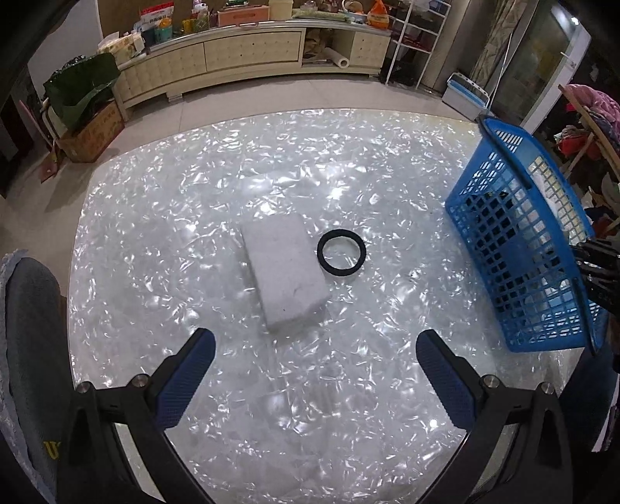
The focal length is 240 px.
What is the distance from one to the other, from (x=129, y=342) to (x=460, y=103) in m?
2.088

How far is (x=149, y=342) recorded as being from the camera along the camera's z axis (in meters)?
0.168

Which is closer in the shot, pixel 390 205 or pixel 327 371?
pixel 327 371

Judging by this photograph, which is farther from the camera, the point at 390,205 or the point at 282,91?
the point at 282,91

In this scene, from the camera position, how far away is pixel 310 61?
3.619 ft

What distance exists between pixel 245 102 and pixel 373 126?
0.999 metres

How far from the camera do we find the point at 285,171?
260mm

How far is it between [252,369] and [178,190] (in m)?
0.209

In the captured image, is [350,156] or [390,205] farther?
[350,156]

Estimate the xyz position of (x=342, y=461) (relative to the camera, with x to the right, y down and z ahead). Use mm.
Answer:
(25, 172, 147)

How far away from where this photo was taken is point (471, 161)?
194 millimetres

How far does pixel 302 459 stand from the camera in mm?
145

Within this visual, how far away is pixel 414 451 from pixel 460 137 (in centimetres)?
50.9

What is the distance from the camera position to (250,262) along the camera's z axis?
7.56 inches

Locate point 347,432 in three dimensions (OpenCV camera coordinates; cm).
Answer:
(2.8, 14.5, 15.9)

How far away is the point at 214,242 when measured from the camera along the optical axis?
0.704 ft

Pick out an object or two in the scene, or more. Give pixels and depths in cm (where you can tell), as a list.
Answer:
- black hair band (341, 256)
- white sponge block (285, 271): 19.1 cm
- long cream cabinet (240, 54)
- white wire rack (419, 42)

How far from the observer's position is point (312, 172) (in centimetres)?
26.3
